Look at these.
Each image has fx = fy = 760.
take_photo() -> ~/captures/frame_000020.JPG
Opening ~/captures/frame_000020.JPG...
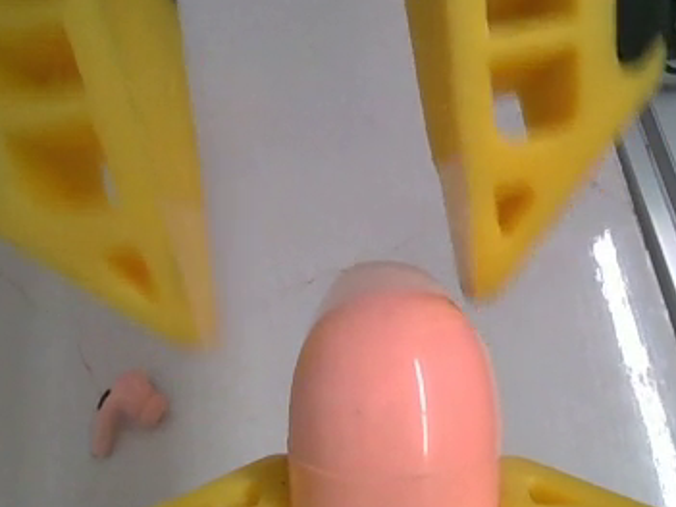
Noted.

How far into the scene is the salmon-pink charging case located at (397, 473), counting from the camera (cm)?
6.8 centimetres.

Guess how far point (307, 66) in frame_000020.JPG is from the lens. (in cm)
35.1 centimetres.

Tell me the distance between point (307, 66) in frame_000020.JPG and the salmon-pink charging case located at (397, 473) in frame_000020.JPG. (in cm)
30.4 centimetres.

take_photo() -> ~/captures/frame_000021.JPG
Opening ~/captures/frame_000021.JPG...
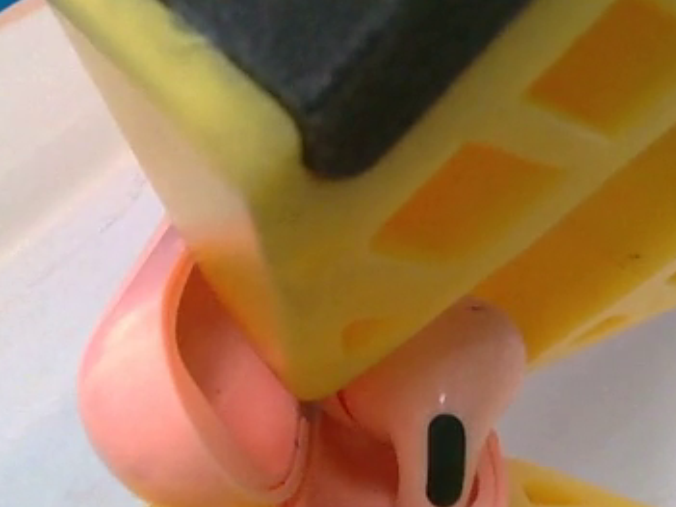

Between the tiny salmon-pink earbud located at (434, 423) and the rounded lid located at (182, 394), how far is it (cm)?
2.2 centimetres.

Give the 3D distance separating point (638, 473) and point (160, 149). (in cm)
18.8 centimetres.

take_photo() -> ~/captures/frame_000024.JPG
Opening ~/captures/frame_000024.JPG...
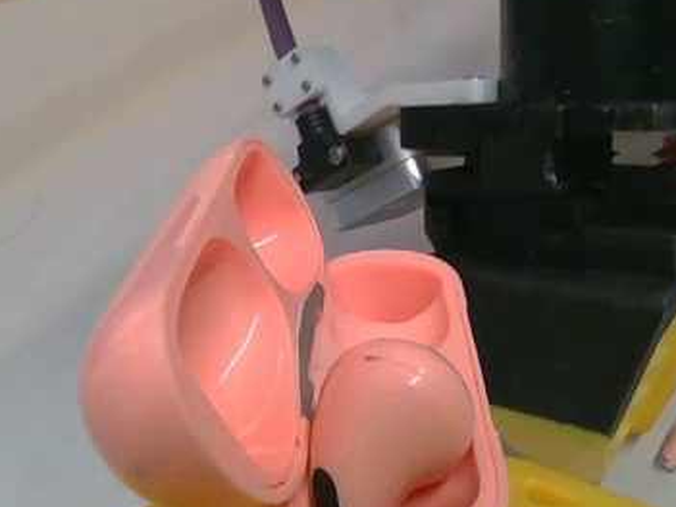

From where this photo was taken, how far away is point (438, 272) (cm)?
10.6 centimetres.

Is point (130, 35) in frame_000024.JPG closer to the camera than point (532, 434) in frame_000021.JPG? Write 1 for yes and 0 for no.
0

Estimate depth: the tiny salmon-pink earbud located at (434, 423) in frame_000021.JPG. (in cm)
6.7 centimetres.

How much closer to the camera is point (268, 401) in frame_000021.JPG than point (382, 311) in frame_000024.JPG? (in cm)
4.0 centimetres.

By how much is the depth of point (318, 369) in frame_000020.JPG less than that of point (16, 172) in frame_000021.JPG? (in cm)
47.2 centimetres.

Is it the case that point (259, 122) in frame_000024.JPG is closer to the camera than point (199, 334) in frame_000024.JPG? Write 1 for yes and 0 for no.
0

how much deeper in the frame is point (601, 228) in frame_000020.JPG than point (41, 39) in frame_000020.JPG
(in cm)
22.2 centimetres.

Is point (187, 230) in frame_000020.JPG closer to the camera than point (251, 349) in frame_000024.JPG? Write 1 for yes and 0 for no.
0

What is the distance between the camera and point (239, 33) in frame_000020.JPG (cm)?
36.3 centimetres.

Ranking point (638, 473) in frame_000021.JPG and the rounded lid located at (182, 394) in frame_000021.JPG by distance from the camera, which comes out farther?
Point (638, 473) in frame_000021.JPG.

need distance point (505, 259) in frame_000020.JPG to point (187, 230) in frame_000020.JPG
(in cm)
4.3 centimetres.

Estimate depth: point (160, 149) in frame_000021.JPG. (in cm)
5.0 centimetres.

